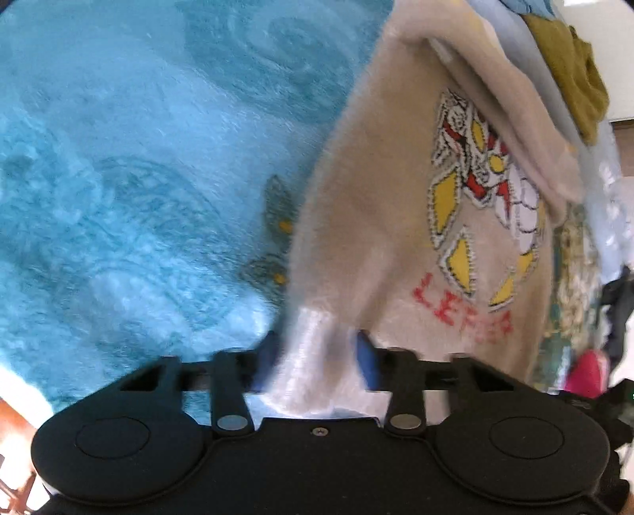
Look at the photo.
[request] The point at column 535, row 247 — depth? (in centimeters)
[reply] 25.3 centimetres
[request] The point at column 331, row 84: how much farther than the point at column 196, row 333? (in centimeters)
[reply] 3.3 centimetres
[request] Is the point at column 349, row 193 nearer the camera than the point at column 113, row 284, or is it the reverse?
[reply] The point at column 113, row 284
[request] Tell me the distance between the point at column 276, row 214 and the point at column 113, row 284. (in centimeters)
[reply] 9.3 centimetres
